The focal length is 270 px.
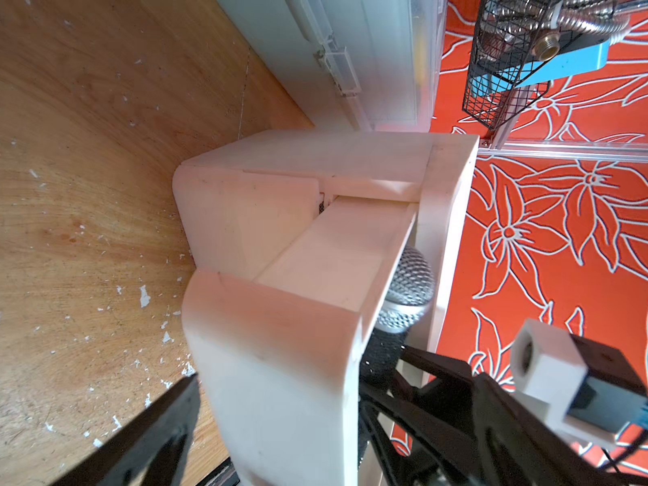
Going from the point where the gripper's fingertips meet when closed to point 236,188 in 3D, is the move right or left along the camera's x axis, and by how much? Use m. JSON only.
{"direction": "left", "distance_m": 0.079}

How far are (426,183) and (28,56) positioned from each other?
26.1 centimetres

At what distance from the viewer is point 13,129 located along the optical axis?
167mm

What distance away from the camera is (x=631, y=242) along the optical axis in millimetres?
660

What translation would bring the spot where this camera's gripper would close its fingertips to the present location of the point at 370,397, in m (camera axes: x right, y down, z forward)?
(0.031, 0.057, 0.102)

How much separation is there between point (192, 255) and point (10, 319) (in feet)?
0.454

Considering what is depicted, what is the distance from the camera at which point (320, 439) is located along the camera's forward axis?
106 millimetres

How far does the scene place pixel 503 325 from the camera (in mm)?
735

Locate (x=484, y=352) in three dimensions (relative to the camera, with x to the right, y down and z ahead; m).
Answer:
(0.440, 0.281, 0.741)

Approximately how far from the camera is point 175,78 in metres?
0.254

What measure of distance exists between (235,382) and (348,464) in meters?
0.056

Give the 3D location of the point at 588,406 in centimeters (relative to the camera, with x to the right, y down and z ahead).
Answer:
(13.7, 7.9, 13.8)

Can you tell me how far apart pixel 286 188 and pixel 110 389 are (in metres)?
0.222

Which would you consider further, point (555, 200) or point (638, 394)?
point (555, 200)

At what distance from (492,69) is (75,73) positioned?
459mm

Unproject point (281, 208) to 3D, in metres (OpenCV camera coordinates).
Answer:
(-0.034, -0.027, 0.222)

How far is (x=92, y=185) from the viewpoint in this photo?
0.681ft

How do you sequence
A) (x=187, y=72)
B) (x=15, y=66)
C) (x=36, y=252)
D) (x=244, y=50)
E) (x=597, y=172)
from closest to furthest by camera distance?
(x=15, y=66) → (x=36, y=252) → (x=187, y=72) → (x=244, y=50) → (x=597, y=172)

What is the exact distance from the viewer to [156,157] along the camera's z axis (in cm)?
24.9

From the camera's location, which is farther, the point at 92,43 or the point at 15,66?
the point at 92,43

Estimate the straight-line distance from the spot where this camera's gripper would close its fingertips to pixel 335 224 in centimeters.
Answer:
10.5

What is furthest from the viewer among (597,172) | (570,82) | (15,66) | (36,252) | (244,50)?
(597,172)

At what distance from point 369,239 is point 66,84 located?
0.224 m

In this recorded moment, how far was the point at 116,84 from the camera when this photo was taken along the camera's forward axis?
0.694ft

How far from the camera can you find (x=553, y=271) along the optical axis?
0.712m

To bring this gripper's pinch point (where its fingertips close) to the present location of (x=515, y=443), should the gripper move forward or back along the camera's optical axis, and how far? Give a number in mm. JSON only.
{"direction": "back", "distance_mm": 24}
